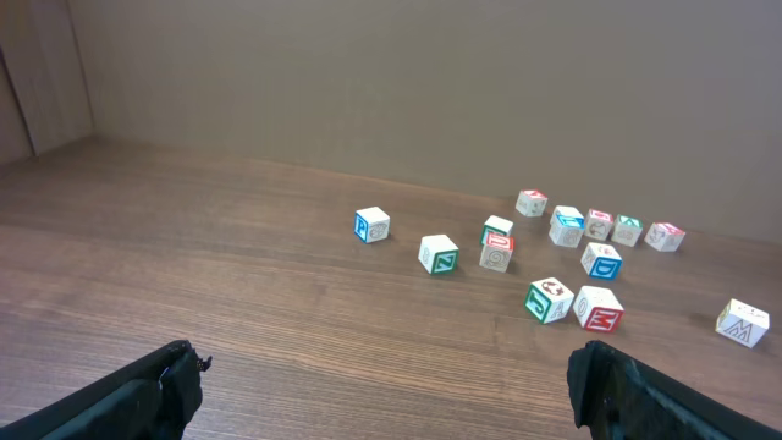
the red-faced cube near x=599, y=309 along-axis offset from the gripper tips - 22.7 centimetres
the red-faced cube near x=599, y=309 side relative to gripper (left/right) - right
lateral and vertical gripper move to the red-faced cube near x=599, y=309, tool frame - right by 19.5 centimetres, down by 16.6 centimetres
